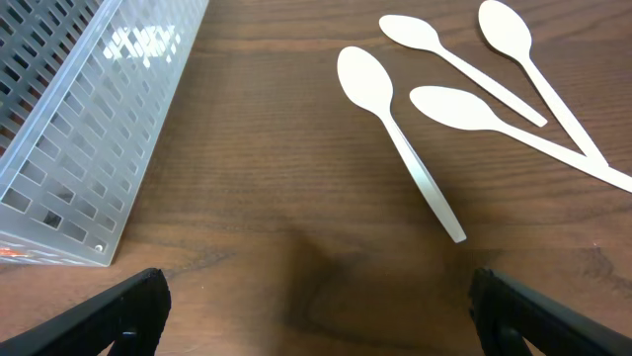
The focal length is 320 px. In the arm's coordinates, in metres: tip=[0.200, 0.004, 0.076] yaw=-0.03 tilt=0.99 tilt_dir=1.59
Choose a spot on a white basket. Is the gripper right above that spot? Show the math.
White basket: at (95, 52)
Going straight down, the gripper lands at: (324, 330)
Gap right in the picture: about -0.123 m
Gap up in the picture: about 0.130 m
Picture right, in the arm's axes = (cos(yaw), sin(yaw)) = (cos(-0.03), sin(-0.03)) = (1.000, -0.030)
Picture up, in the arm's axes = (-sin(yaw), cos(yaw)) = (0.030, 1.000)
Move = gap right * picture right + gap up * picture up = -0.123 * (1.000, -0.030) + 0.130 * (0.030, 1.000) = (-0.119, 0.134) m
Target = tip + move = (0.200, 0.004) + (-0.119, 0.134) = (0.081, 0.138) m
Length of the move = sqrt((-0.119)^2 + 0.134^2) = 0.179 m
Lined up (within 0.02 m)? 0.179 >= 0.02, so no
